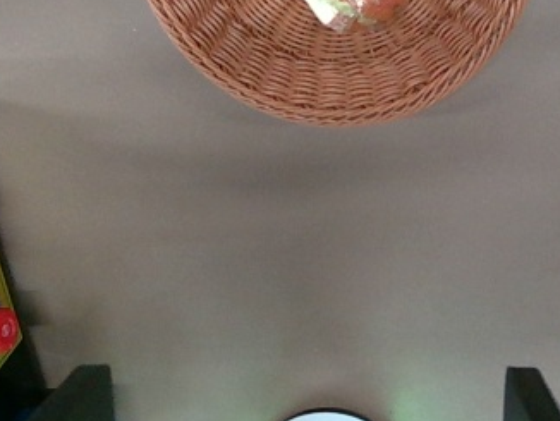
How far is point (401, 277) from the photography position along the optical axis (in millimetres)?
640

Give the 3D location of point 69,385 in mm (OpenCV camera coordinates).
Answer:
(-42, 35, 144)

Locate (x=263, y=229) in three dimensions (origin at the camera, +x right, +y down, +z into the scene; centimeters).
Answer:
(-1.4, 1.7, 63.7)

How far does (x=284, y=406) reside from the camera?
738 millimetres

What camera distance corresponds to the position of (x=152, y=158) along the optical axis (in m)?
0.619

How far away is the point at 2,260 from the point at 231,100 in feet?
0.963

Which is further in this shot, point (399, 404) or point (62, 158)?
point (399, 404)

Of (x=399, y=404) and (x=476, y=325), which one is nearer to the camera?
(x=476, y=325)

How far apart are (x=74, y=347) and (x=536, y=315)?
477 millimetres

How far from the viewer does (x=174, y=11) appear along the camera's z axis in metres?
0.499

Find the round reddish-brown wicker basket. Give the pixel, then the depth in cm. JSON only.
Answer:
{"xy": [189, 19], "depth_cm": 50.9}

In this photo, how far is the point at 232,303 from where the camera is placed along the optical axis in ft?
2.241

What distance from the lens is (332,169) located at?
59.6 centimetres

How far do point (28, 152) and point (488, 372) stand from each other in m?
0.496

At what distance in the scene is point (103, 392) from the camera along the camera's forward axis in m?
0.154

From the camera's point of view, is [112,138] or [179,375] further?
[179,375]

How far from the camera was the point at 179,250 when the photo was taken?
66.2 centimetres

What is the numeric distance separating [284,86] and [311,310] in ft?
0.809
